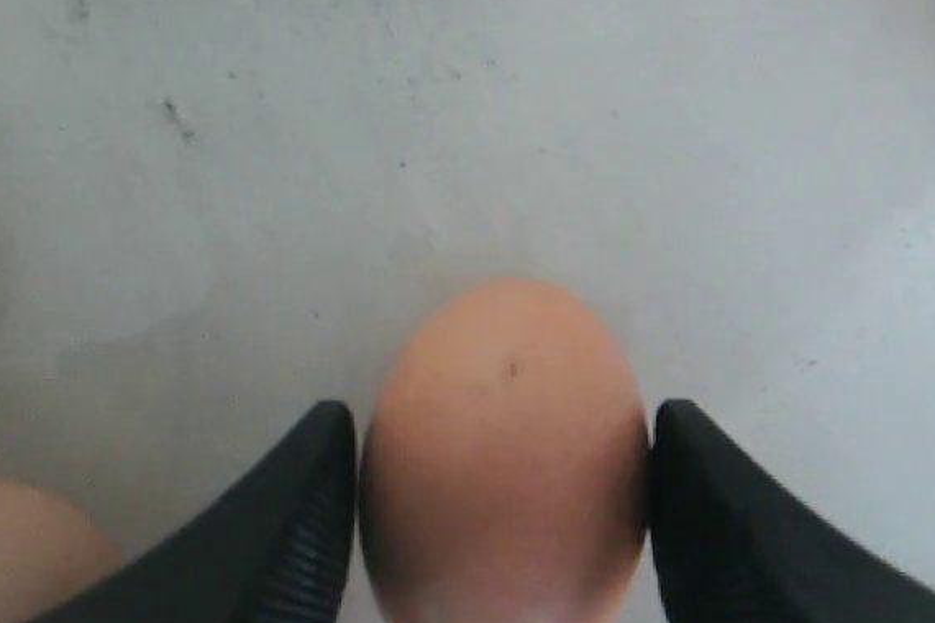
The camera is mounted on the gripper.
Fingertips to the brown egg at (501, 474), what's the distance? Around 15 millimeters.
